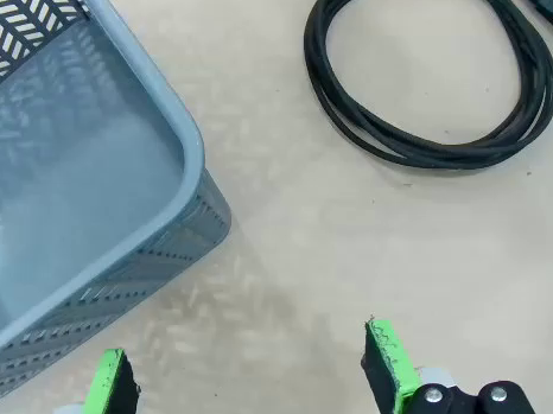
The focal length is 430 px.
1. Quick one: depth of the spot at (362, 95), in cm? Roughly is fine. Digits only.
26
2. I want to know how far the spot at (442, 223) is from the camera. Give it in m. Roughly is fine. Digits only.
0.25
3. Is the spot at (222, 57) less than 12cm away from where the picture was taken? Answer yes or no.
no
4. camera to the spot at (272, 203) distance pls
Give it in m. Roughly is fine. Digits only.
0.25
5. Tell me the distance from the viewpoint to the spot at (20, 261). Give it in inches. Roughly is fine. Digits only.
10
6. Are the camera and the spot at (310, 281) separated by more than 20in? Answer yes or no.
no
